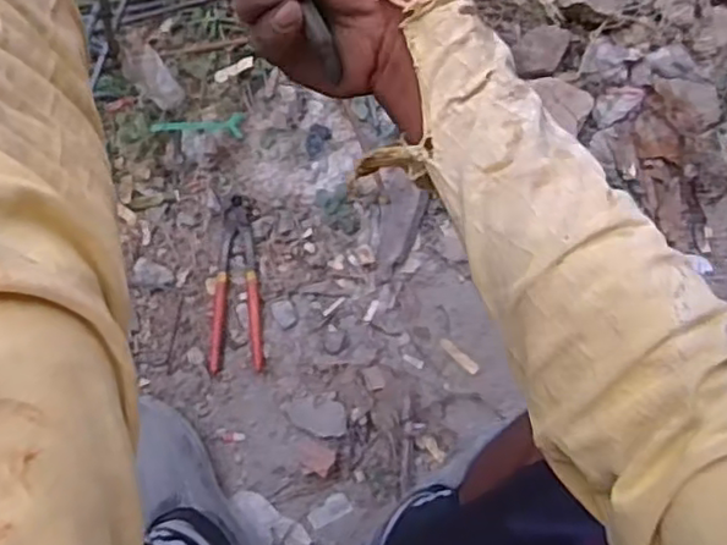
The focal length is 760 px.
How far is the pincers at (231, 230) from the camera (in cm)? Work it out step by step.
Endpoints: (237, 195), (211, 374)
Real span ≈ 22.1 cm
Span in pixels = √((237 - 211)² + (374 - 195)²) = 181 px
Depth = focal length × real span / span in pixels = 760 × 22.1 / 181 = 92.8 cm
